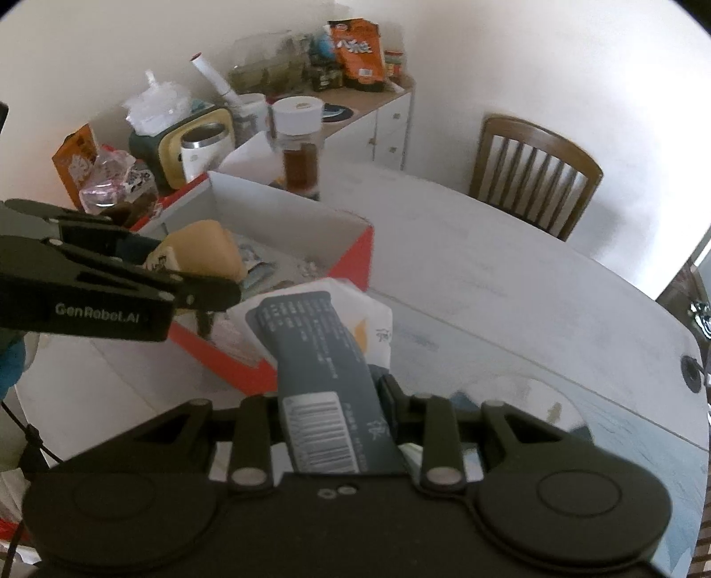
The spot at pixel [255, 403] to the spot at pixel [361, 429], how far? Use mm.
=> Roughly 31 mm in a straight line.
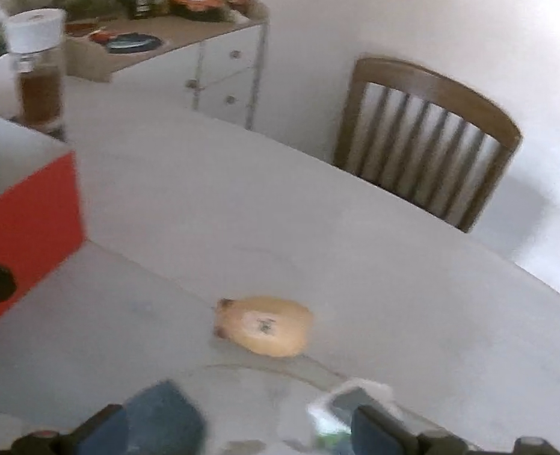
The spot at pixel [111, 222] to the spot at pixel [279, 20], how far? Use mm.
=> Roughly 931 mm in a straight line.
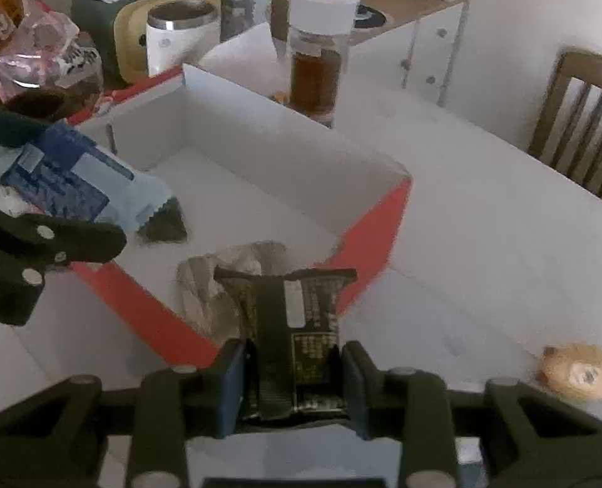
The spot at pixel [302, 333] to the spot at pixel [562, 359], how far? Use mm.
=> Roughly 294 mm in a straight line.
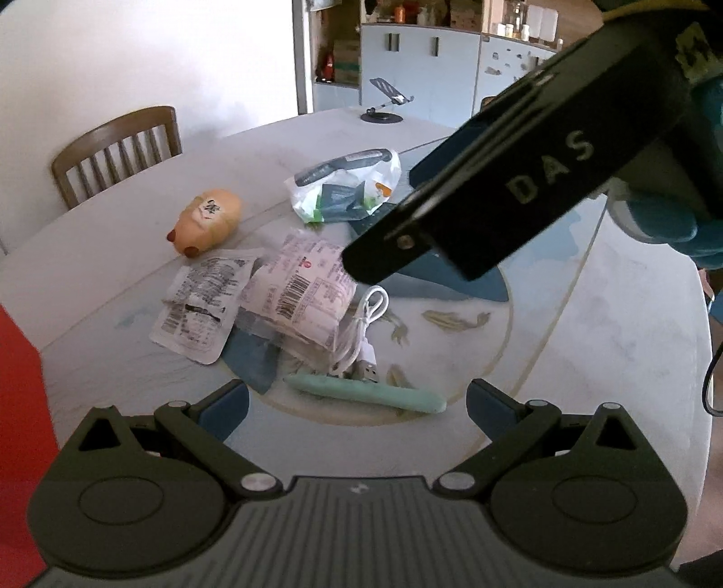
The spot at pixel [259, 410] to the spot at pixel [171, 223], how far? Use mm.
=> Roughly 254 mm in a straight line.
